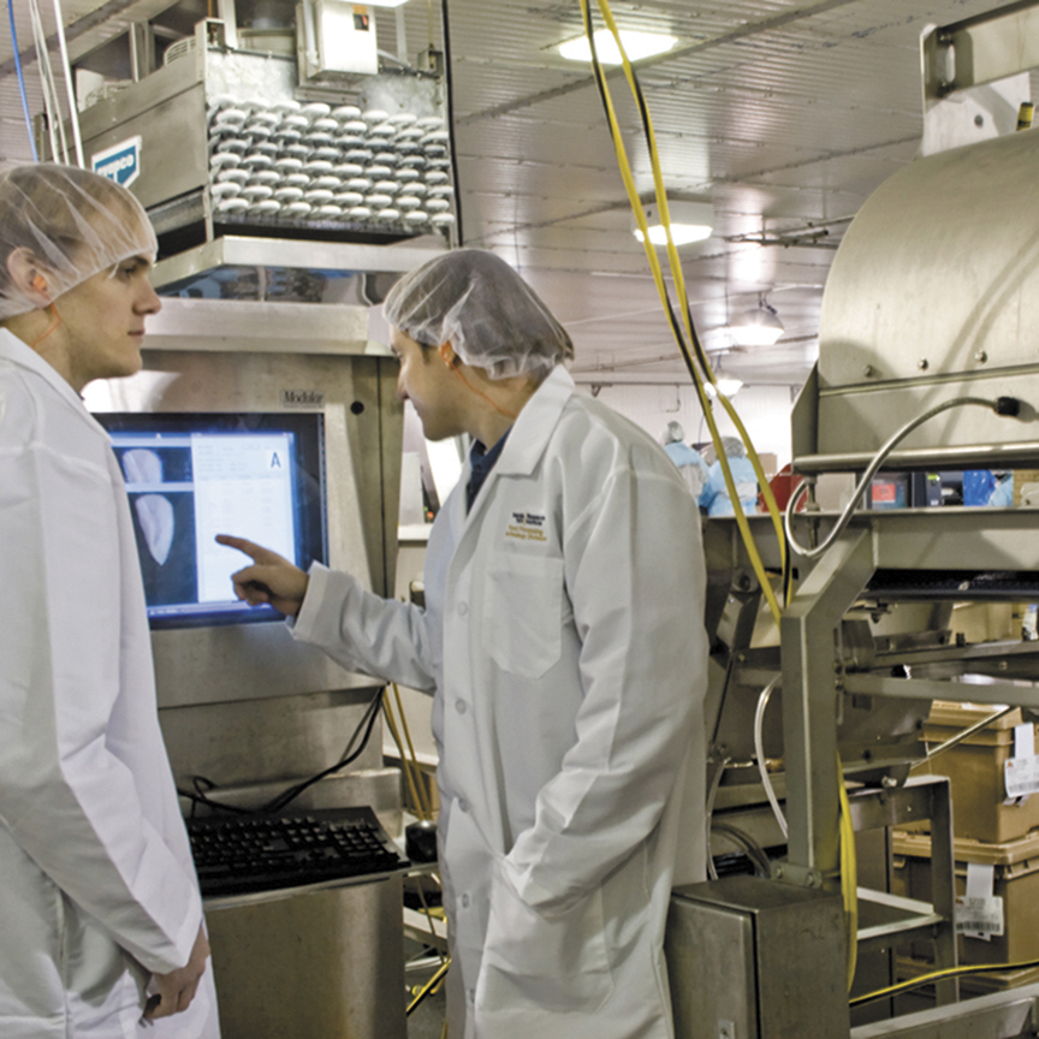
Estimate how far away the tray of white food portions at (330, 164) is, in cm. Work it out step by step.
Endpoints: (209, 158), (449, 171)
Real span: about 35.0 cm
Span in the image = sqrt((449 - 209)^2 + (171 - 158)^2) = 240 px
Focal length: about 1190 px
Depth = focal length * real span / span in the image = 1190 * 35.0 / 240 = 173.5 cm
